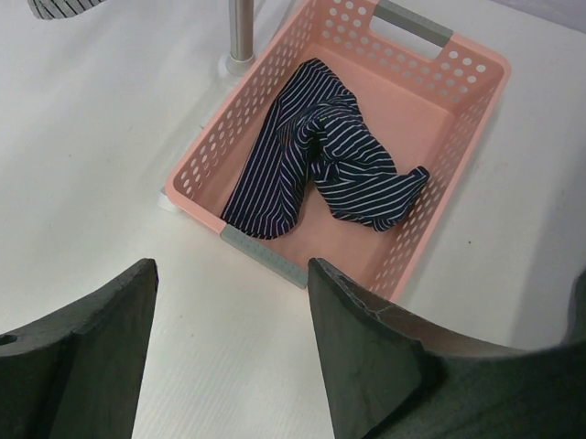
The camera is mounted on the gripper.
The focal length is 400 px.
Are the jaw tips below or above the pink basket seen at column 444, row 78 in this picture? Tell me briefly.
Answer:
In the picture, the jaw tips are below the pink basket seen at column 444, row 78.
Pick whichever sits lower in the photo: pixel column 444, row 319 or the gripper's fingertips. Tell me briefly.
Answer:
In the photo, pixel column 444, row 319 appears lower than the gripper's fingertips.
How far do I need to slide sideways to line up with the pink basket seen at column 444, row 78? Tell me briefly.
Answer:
Around 22.5 cm to the right.
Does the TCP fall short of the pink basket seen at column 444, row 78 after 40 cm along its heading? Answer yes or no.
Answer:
no
